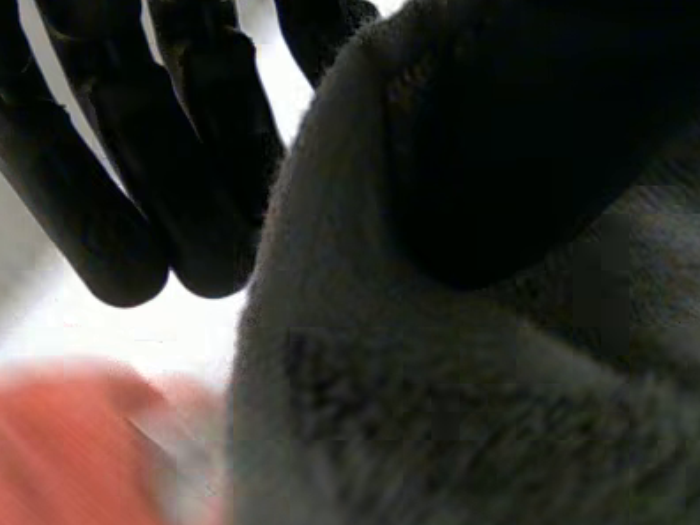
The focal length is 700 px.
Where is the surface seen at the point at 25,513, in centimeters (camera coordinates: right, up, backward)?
(-10.2, -7.9, -20.5)

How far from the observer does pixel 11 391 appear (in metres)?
0.234

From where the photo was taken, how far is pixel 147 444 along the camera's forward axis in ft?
0.726

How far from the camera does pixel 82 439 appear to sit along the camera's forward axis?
0.726ft

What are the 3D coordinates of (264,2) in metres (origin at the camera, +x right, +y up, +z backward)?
(-0.075, 0.223, -0.604)

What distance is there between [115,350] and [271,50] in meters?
0.290

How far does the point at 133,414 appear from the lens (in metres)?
0.244

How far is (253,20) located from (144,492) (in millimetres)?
482

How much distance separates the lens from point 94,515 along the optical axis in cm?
20.8

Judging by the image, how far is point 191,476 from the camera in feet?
0.713

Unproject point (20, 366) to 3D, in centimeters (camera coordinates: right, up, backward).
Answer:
(-23.5, -7.4, -47.3)

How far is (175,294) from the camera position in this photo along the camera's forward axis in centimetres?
40.2

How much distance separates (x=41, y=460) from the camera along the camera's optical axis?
213mm

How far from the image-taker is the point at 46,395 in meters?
0.237
